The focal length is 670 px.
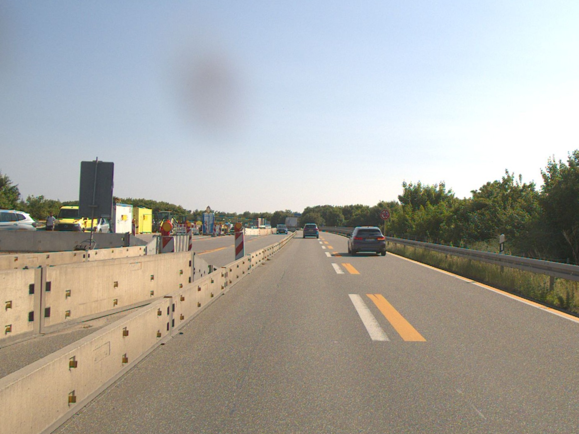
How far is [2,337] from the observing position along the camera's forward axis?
828 centimetres

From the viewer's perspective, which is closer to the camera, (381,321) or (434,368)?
(434,368)

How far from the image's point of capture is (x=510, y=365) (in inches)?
291

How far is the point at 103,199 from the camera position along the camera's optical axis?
2544 cm

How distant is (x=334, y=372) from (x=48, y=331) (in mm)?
4366

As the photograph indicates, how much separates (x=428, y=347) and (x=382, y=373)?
1.70 metres

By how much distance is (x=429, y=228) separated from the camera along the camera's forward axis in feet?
185

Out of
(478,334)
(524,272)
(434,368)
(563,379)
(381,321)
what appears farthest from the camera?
(524,272)

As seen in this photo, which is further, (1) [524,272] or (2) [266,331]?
(1) [524,272]

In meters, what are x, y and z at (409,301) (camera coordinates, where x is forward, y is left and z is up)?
(13.62, -2.48, -1.66)

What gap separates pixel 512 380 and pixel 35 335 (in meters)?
6.08

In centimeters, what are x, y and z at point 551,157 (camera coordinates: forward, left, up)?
(2738, -1092, 238)

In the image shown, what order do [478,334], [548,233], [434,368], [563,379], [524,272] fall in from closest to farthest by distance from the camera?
[563,379]
[434,368]
[478,334]
[524,272]
[548,233]

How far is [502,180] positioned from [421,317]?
34.8m

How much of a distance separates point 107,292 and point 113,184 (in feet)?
49.5

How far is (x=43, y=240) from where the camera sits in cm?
2793

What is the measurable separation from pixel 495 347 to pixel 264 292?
7379mm

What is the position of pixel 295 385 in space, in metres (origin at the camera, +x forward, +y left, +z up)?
(6.47, -0.06, -1.55)

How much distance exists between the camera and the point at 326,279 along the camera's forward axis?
18866 mm

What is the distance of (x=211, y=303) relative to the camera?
12570 mm

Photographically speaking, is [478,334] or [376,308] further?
[376,308]

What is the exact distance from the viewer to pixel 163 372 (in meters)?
7.03

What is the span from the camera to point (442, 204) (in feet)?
186
